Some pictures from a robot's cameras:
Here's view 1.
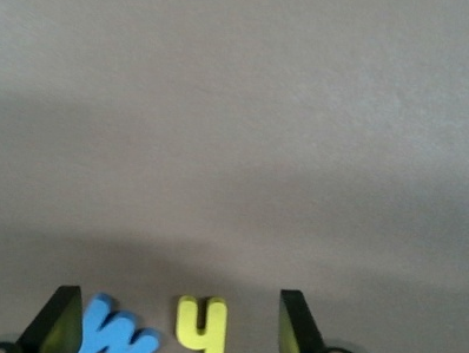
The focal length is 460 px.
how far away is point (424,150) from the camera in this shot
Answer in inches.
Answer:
9.0 inches.
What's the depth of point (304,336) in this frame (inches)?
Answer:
5.1 inches.
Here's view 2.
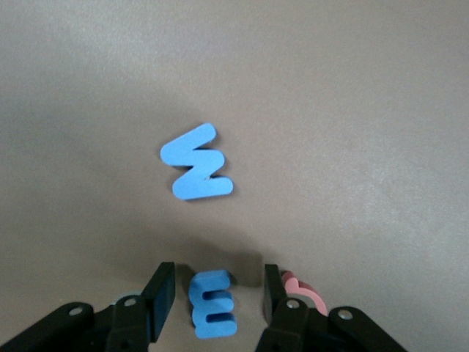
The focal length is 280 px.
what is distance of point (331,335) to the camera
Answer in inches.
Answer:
4.1 inches.
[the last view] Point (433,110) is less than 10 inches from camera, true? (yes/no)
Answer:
Yes.
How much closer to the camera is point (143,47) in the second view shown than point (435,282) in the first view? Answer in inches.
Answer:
3.6 inches.
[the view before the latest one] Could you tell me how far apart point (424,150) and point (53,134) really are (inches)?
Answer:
7.1 inches.
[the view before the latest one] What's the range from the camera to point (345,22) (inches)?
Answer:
8.5 inches.
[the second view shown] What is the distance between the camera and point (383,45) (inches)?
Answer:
5.9 inches.
